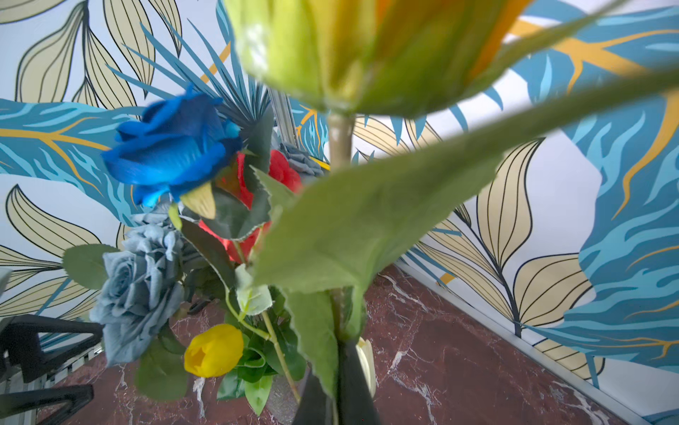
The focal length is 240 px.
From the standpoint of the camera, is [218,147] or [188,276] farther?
[188,276]

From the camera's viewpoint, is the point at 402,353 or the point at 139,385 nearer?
the point at 139,385

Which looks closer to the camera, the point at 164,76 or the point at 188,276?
the point at 188,276

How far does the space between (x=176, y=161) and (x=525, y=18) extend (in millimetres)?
373

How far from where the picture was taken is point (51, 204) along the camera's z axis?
447 millimetres

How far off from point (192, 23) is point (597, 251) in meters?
0.78

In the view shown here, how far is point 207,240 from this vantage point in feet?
0.49

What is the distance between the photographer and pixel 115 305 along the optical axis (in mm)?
185

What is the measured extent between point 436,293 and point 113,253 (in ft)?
1.85

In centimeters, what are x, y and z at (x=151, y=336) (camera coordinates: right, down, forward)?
(-14.6, 9.5, 19.1)

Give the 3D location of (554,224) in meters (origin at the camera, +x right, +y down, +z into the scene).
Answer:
(0.315, 0.021, 0.339)

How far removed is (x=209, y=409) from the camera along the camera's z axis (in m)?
0.42

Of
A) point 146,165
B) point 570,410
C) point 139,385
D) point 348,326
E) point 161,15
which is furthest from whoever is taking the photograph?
point 161,15

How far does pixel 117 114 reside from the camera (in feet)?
1.51

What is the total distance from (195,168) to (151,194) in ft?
0.09

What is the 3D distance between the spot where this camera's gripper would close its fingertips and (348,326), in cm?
1.9

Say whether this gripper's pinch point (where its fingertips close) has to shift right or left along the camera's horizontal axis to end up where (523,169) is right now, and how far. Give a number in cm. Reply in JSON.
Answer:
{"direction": "right", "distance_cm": 26.8}

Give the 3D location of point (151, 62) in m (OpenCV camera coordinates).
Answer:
(-0.357, -0.268, 0.467)

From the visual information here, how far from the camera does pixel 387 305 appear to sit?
0.53 meters

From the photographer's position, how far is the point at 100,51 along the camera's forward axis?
0.42 metres

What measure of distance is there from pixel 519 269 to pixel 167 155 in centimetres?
50.9

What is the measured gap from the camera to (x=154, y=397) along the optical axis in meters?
0.19

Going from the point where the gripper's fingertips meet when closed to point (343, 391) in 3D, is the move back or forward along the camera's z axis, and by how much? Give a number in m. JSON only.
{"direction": "back", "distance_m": 0.028}

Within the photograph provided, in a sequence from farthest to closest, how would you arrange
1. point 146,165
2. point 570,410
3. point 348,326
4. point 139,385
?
point 570,410 → point 139,385 → point 146,165 → point 348,326

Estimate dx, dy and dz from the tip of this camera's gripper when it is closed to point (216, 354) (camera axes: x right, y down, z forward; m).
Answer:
(-0.085, 0.047, 0.076)

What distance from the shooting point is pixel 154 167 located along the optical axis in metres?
0.11

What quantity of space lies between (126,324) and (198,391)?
0.37 metres
